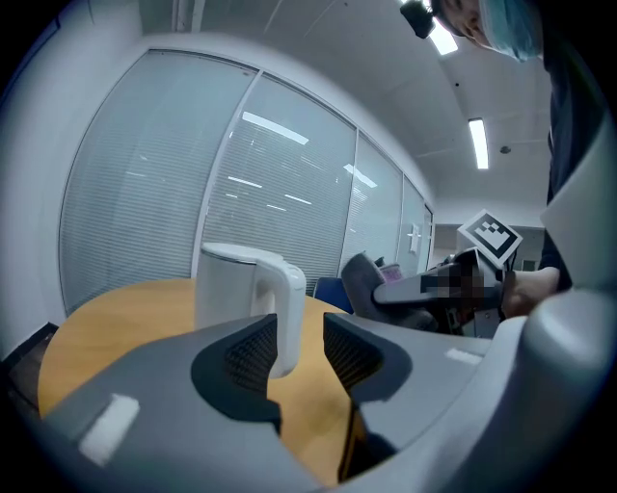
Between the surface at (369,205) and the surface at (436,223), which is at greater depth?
The surface at (436,223)
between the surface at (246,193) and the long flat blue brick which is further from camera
No long flat blue brick visible
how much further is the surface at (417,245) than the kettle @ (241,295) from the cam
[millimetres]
~2151 millimeters
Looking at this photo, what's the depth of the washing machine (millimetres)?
No washing machine visible
